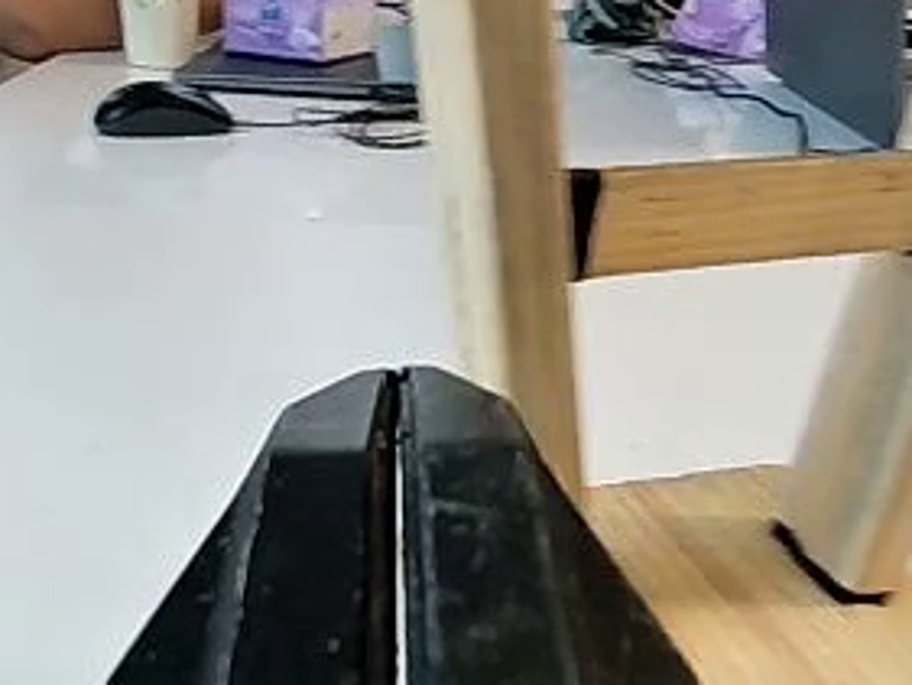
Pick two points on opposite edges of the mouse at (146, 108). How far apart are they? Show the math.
Physical size ≈ 9.7 cm
Opposite edges: (98, 108), (225, 108)
Size in the image = 225 − 98 = 127 px
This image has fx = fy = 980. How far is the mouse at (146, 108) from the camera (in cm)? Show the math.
Distance = focal length × physical size ÷ size in the image = 980 × 9.7 ÷ 127 = 74.9 cm
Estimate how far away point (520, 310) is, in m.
0.208
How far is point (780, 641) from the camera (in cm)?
26.5
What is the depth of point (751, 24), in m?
1.082
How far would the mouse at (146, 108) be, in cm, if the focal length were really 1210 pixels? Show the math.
Distance = focal length × physical size ÷ size in the image = 1210 × 9.7 ÷ 127 = 92.4 cm
